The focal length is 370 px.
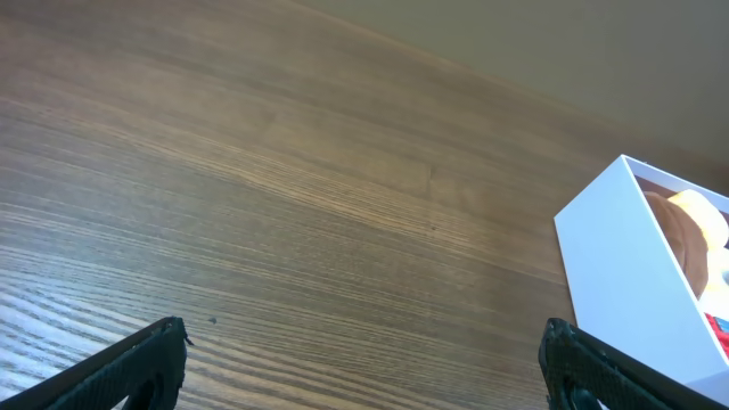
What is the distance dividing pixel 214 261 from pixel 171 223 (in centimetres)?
4.2

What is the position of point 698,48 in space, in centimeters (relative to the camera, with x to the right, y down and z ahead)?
(48.2, -22.8, 53.0)

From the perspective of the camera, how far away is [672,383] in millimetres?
62

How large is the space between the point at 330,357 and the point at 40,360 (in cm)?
14.6

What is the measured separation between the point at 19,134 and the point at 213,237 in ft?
0.521

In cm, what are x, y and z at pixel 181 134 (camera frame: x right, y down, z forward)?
(-15.3, -5.9, 30.6)

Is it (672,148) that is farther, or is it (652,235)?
(672,148)

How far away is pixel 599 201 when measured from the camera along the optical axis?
1.060ft

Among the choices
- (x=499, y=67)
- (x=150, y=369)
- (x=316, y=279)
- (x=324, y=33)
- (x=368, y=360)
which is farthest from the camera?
(x=499, y=67)

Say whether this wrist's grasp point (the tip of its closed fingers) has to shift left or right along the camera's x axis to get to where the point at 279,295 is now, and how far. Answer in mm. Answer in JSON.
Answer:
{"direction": "left", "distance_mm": 55}

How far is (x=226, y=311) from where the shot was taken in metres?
0.222

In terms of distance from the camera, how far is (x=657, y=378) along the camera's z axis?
63mm

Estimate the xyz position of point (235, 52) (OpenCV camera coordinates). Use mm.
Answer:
(-147, -172, 413)

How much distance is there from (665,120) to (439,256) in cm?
57.1

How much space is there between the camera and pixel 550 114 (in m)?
0.560

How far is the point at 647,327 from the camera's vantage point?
23.6 centimetres

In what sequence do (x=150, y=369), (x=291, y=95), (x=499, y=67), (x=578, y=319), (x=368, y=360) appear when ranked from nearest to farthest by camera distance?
(x=150, y=369) → (x=368, y=360) → (x=578, y=319) → (x=291, y=95) → (x=499, y=67)

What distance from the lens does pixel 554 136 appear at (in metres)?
0.516

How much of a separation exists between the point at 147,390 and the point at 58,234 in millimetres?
197

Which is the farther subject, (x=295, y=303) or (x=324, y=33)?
(x=324, y=33)

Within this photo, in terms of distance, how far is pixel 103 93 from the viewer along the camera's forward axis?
31.0 cm

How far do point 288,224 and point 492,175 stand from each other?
9.35 inches

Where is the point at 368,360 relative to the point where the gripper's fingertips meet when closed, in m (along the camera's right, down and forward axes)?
(0.003, 0.062, 0.133)

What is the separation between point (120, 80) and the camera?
0.328 m

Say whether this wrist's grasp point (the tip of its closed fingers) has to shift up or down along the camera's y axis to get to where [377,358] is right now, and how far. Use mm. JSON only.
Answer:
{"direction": "down", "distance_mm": 62}

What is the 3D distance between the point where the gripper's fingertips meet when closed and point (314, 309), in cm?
15.2

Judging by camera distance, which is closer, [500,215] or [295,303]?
[295,303]
